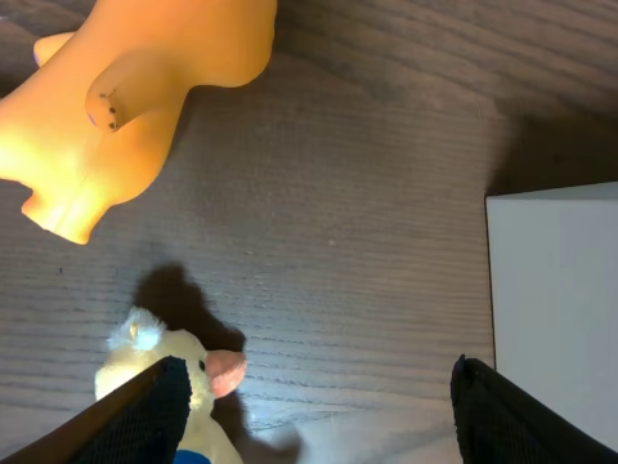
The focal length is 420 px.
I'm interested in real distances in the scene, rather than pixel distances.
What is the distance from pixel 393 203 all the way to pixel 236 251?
9.3 cm

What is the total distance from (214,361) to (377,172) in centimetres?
13.3

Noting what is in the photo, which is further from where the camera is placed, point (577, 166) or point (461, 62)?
point (577, 166)

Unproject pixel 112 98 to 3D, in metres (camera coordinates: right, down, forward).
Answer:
(-0.061, -0.041, 0.129)

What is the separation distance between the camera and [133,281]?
0.708ft

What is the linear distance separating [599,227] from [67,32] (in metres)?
0.244

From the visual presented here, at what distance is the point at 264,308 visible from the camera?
231mm

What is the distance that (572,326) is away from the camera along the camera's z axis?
190 mm

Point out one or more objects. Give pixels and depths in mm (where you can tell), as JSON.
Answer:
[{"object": "orange toy", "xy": [134, 77], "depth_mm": 140}, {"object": "table", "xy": [352, 193], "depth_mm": 235}, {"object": "duck", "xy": [187, 348]}]

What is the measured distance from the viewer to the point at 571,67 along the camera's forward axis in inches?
10.16

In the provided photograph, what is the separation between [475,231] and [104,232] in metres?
0.209

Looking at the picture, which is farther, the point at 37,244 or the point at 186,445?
the point at 37,244

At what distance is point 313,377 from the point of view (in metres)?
0.240

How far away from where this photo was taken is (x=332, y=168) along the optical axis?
0.761ft

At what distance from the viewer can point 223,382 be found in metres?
0.202

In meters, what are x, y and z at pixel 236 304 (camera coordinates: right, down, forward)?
(-0.039, 0.039, 0.227)

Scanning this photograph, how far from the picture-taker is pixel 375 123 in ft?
0.770

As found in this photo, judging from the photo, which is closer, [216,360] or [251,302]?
[216,360]
